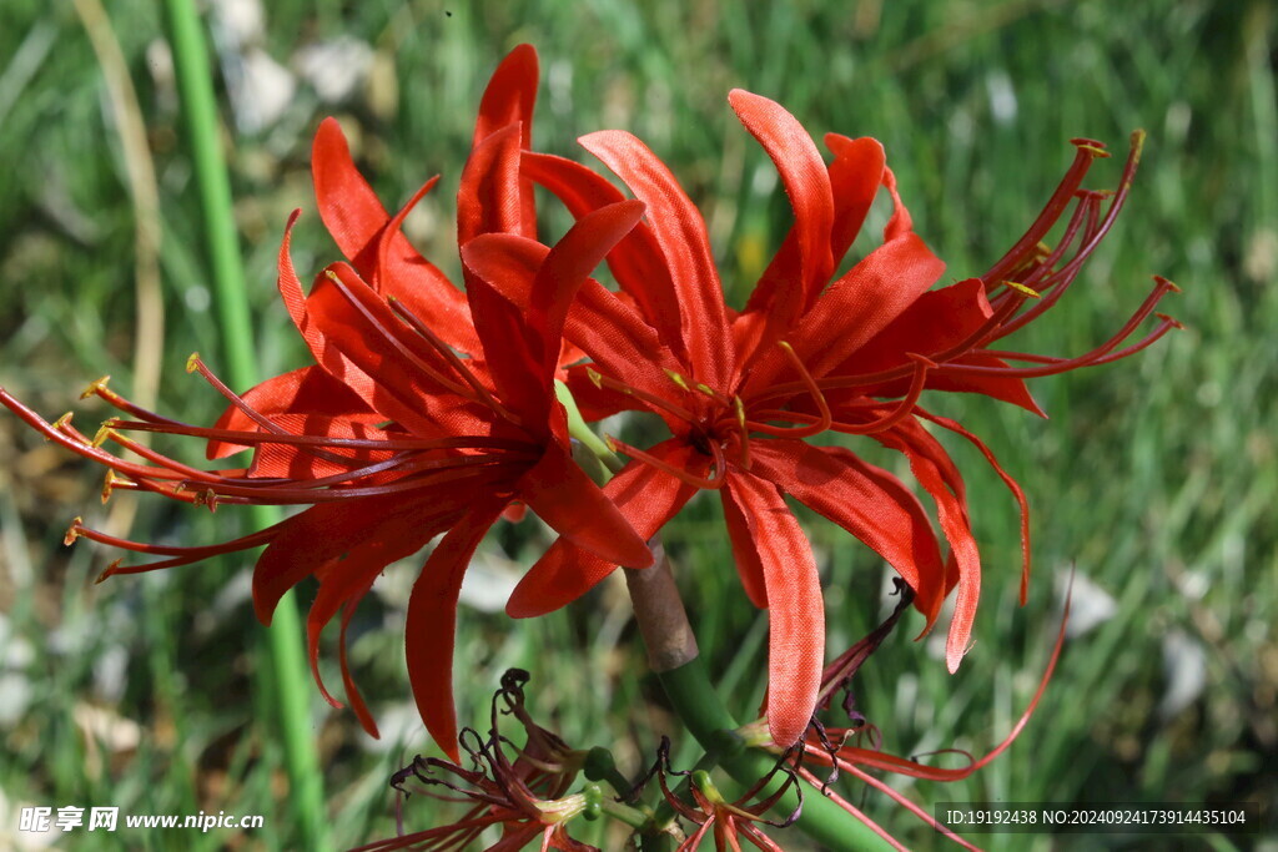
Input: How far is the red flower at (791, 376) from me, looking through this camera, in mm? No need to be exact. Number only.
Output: 280
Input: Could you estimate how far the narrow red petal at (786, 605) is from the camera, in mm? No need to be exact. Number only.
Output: 266
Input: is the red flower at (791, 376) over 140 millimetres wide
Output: No
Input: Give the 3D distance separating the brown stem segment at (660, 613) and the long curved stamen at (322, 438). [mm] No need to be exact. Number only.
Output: 56
